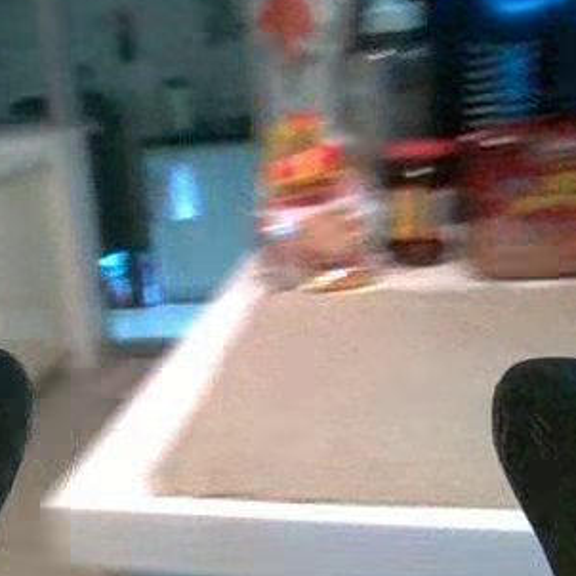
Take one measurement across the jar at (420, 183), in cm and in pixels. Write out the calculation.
Physical size ≈ 11.3 cm
Edge pixels: (420, 140), (420, 264)
Size in pixels = 264 - 140 = 124 px
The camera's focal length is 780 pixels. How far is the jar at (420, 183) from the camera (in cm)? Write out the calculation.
Depth = focal length × physical size / size in pixels = 780 × 11.3 / 124 = 71.1 cm
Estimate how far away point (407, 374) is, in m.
0.50
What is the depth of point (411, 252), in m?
0.72
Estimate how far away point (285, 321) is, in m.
0.61
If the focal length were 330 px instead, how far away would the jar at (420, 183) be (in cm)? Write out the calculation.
Depth = focal length × physical size / size in pixels = 330 × 11.3 / 124 = 30.1 cm
